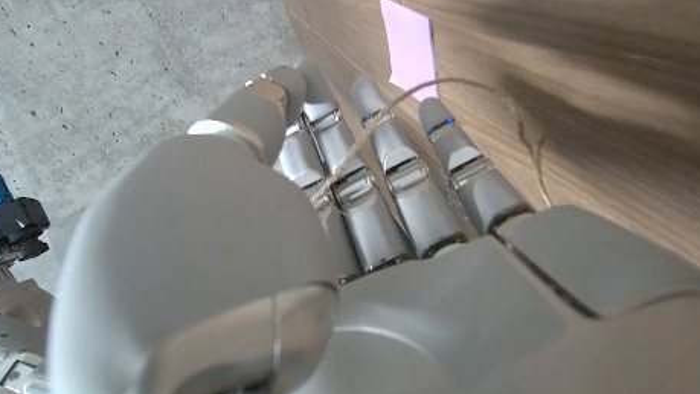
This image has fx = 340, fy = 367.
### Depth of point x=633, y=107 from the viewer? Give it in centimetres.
13.5 cm

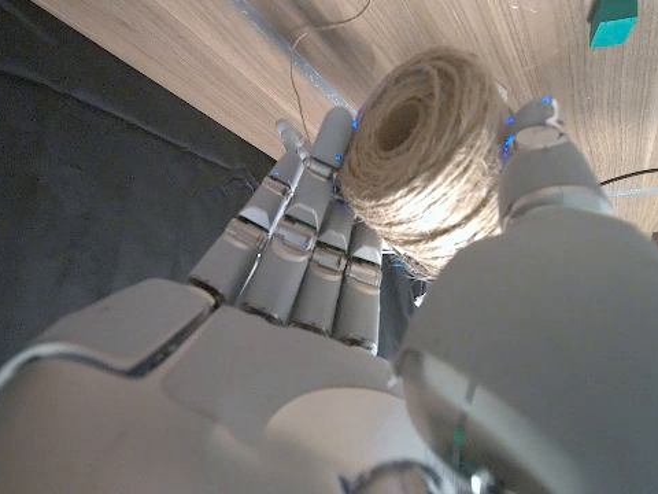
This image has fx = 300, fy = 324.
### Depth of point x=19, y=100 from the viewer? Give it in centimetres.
41.2 cm

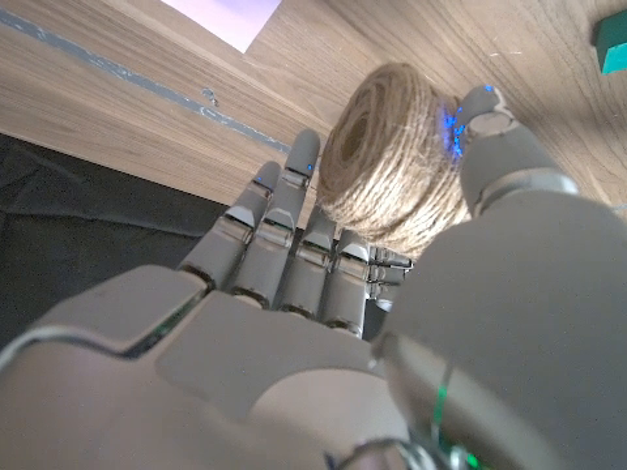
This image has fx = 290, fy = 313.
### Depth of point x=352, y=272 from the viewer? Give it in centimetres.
11.8 cm

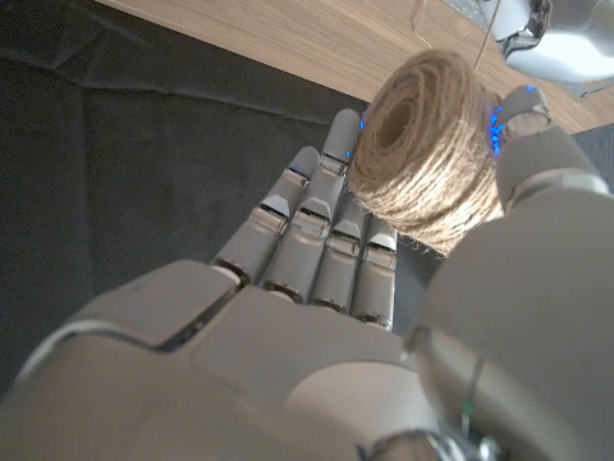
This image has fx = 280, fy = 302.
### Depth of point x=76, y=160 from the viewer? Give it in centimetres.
42.5 cm

